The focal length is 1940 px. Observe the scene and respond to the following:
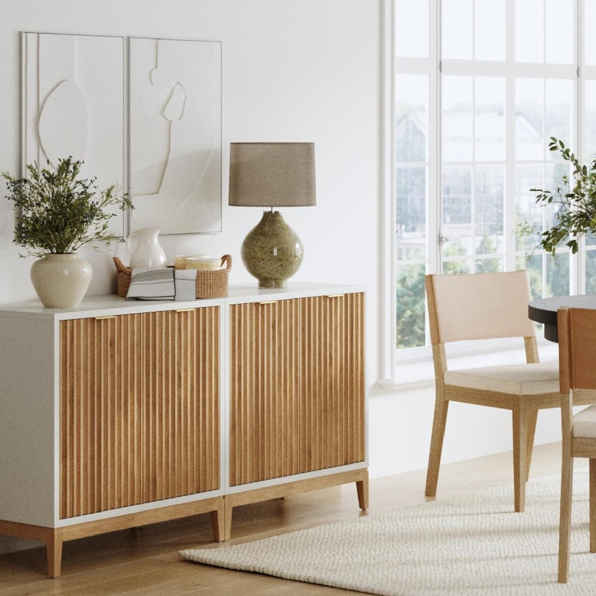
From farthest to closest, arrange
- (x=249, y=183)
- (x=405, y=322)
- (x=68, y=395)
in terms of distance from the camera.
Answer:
1. (x=405, y=322)
2. (x=249, y=183)
3. (x=68, y=395)

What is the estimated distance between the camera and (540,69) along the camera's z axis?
989 centimetres

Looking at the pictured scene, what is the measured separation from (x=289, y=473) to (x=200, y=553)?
0.84 meters

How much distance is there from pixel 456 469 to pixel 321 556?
2.48 metres

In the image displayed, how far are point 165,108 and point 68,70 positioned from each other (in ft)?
1.95

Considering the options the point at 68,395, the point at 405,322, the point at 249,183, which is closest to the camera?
the point at 68,395

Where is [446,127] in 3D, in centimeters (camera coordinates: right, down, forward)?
(71, -82, 931)

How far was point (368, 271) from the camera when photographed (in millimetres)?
8638

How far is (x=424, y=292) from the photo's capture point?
935cm

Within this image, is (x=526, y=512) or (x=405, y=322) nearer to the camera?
(x=526, y=512)

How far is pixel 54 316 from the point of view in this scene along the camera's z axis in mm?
6106

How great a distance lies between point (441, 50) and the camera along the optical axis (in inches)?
361

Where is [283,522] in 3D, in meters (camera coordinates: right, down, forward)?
(-0.05, 0.86, 7.39)

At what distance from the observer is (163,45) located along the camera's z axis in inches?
288

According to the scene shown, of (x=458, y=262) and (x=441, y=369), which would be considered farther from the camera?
(x=458, y=262)

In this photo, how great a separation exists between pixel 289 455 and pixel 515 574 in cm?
137

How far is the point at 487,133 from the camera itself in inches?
378

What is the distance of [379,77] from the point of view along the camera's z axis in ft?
28.3

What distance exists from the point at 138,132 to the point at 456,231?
2.64 m

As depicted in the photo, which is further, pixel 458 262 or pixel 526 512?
pixel 458 262

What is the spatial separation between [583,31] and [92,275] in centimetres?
405

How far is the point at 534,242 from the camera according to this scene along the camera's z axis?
1005 cm

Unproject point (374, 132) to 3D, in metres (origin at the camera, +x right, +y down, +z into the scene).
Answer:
(0.34, -0.73, 8.62)
